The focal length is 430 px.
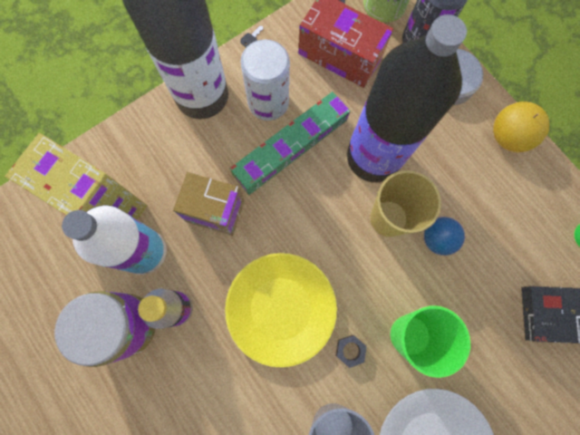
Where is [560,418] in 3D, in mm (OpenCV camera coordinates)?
(378, 280, 595)

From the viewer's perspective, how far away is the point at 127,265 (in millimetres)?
532

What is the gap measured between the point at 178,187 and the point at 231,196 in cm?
12.9

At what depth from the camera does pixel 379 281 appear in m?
0.63

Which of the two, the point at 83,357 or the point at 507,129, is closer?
the point at 83,357

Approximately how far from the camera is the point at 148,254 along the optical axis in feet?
1.83

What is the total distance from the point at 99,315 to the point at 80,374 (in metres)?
0.16

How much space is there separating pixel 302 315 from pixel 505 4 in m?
1.41

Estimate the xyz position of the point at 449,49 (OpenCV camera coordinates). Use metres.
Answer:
(0.139, -0.146, 0.371)

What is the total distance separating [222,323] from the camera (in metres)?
0.62

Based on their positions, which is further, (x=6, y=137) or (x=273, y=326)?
(x=6, y=137)

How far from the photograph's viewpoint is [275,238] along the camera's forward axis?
0.64 meters

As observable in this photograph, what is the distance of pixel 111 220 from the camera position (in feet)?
1.55

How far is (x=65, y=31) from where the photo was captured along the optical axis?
4.640 feet

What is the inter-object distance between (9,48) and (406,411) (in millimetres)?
1581

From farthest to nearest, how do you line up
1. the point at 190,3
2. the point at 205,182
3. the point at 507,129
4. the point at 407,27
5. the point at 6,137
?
the point at 6,137, the point at 407,27, the point at 507,129, the point at 205,182, the point at 190,3

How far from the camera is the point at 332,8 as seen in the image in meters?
0.64
